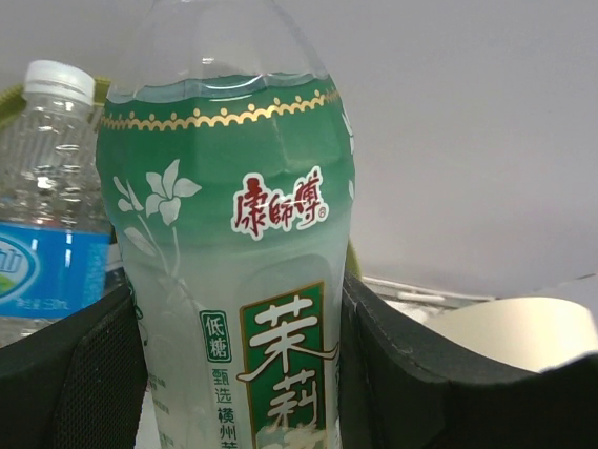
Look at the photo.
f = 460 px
Query: Give the depth of the green tea bottle located at (225, 204) relative to the camera.
A. 3.4 in
B. 5.0 in
Result: A
Query: The surface at (588, 216): how much farther than the surface at (344, 17)?
A. 13.2 in
B. 20.6 in
C. 8.5 in
Result: A
Query: Is the surface at (137, 78) out past 5 in from the camera?
A. No
B. Yes
Result: A
Query: distance the green tea bottle located at (225, 204) and the surface at (519, 85)
A. 14.1 in
B. 26.3 in
C. 7.6 in
Result: A
Query: Please report the distance between the lens and the surface at (91, 263).
A. 12.6 in
B. 8.2 in
Result: B
Query: What's the 3D distance the surface at (368, 164) to the surface at (344, 17)?
A. 3.6 in
B. 14.8 in
C. 30.0 in
D. 7.4 in
Result: D
